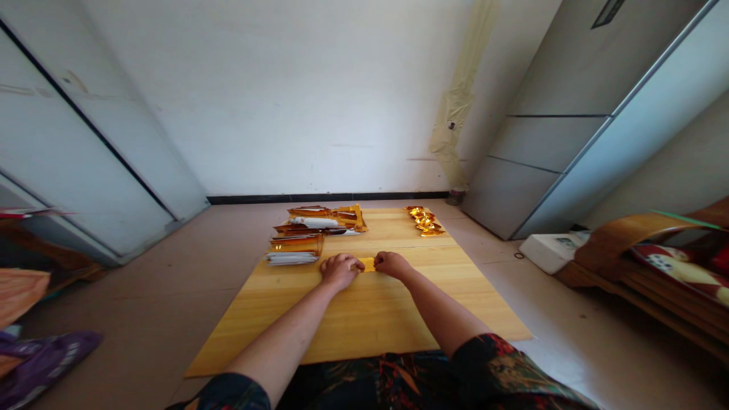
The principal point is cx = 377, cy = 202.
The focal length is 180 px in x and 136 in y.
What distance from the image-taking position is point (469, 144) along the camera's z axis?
1588 millimetres

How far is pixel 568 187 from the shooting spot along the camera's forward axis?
1120 mm

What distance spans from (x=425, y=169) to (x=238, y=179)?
5.776ft

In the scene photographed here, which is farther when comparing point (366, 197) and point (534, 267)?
point (366, 197)

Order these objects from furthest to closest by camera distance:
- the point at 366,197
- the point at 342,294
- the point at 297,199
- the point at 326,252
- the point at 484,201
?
the point at 366,197
the point at 297,199
the point at 484,201
the point at 326,252
the point at 342,294

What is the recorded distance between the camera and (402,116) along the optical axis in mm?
1456

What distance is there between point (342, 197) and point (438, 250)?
57.46 inches

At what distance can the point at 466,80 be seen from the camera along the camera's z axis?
4.275ft

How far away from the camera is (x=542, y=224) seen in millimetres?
1395

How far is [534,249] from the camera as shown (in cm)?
115.3

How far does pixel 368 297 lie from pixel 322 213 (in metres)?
0.42

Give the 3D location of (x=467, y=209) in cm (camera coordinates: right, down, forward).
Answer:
(91.8, 8.9, 183.9)

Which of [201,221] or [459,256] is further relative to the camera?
[201,221]

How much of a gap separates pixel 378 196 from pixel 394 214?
1.25 m

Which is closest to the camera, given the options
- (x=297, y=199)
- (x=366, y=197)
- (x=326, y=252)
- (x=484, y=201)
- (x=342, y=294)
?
(x=342, y=294)

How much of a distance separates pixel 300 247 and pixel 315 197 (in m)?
1.41

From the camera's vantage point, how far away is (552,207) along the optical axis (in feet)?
4.06

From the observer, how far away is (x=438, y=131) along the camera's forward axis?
60.11 inches

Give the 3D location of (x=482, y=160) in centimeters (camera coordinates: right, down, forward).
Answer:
(95.6, -51.3, 164.8)

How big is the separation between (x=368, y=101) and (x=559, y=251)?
1.84m

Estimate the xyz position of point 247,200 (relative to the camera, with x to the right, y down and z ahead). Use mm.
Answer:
(-1307, -23, 1783)

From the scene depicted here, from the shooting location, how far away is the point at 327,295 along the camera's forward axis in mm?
345

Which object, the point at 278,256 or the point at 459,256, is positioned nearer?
the point at 278,256
